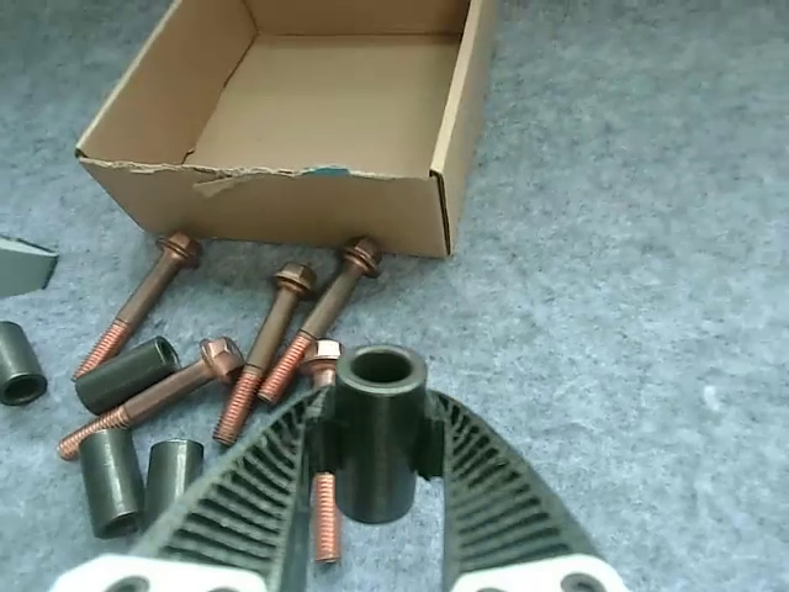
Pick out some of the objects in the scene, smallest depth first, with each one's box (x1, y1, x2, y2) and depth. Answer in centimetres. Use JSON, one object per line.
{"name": "copper bolt", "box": [301, 339, 343, 564], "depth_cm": 20.2}
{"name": "copper bolt", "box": [58, 338, 243, 460], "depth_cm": 20.8}
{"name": "copper bolt", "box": [213, 263, 316, 446], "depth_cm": 22.2}
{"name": "copper bolt", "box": [258, 237, 381, 406], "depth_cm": 22.3}
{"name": "copper bolt", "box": [73, 232, 202, 380], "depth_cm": 24.1}
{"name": "cardboard box", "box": [76, 0, 497, 257], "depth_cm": 28.9}

